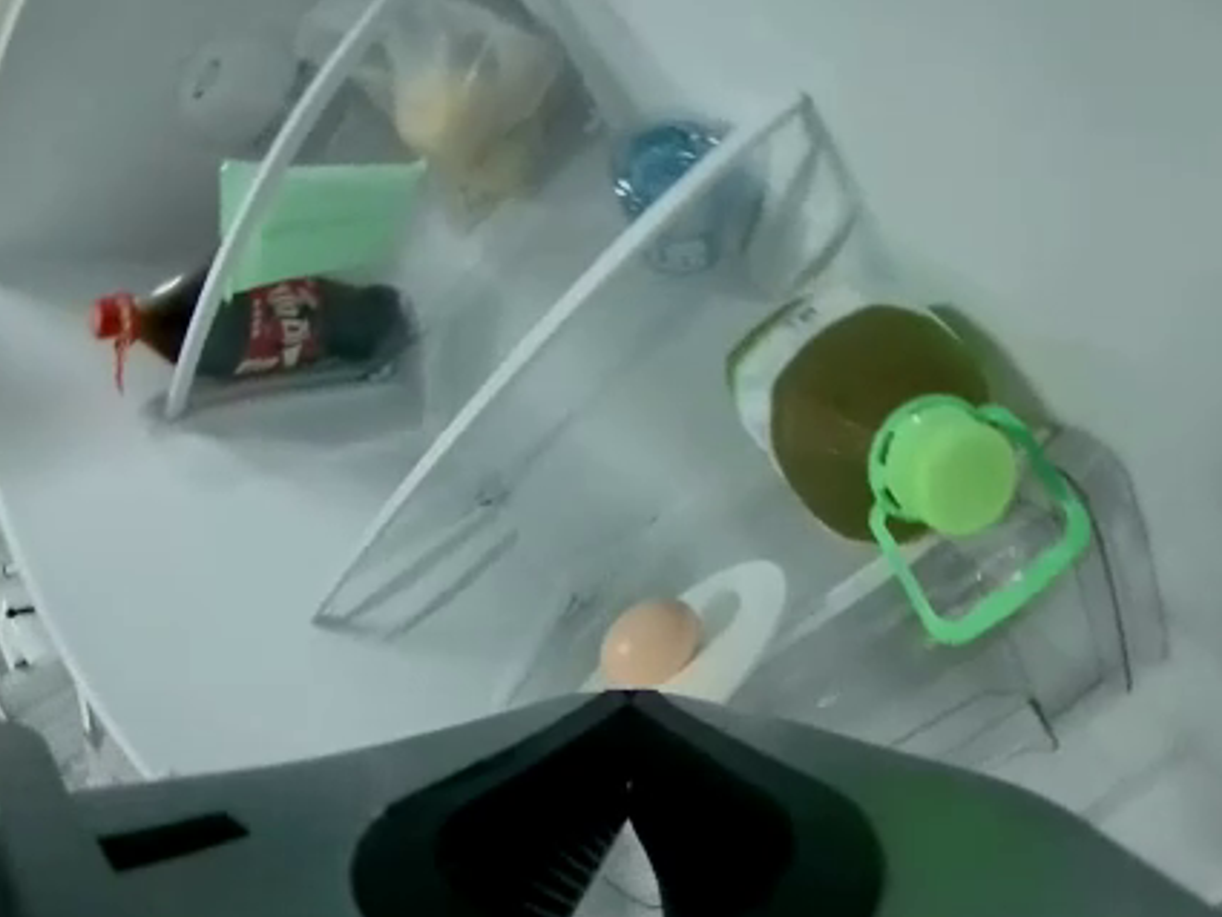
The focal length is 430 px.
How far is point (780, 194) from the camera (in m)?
0.208
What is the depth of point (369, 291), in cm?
38.6
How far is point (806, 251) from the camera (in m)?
0.243
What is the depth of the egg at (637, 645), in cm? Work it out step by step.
Actual size ≈ 5.1 cm
Endpoints: (602, 645), (700, 645)
Size in pixels = 700 − 602 = 98 px
Distance from the camera = focal length × actual size ÷ size in pixels = 430 × 5.1 ÷ 98 = 22.4 cm
